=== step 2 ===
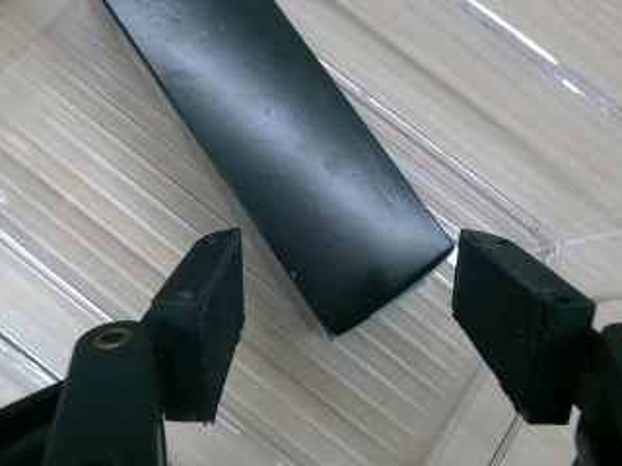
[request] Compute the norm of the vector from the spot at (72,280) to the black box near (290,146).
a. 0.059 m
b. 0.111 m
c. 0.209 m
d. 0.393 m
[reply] b
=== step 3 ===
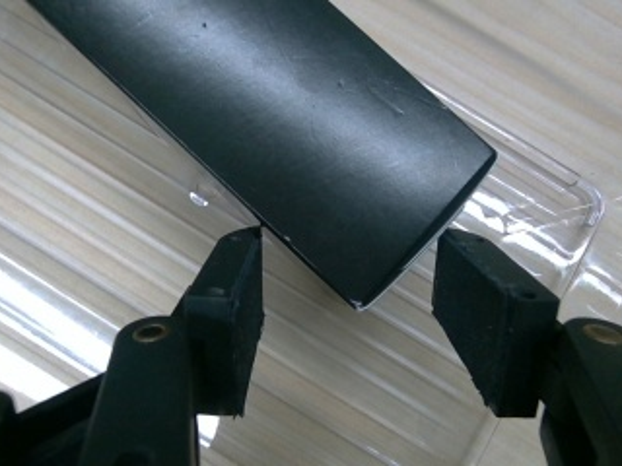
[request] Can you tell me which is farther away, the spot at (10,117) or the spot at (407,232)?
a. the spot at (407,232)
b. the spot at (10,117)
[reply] b
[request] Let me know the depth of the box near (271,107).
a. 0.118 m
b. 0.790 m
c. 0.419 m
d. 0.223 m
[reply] a
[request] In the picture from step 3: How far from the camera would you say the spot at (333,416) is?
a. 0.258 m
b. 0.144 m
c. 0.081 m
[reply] b
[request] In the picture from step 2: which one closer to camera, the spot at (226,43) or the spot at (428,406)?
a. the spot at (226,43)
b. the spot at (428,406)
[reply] a
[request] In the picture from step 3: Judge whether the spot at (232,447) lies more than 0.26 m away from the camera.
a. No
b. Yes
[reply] a
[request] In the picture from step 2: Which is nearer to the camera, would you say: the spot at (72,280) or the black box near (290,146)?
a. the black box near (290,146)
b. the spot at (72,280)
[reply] a
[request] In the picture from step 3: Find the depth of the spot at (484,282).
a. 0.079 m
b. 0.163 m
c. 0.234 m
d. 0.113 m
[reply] a
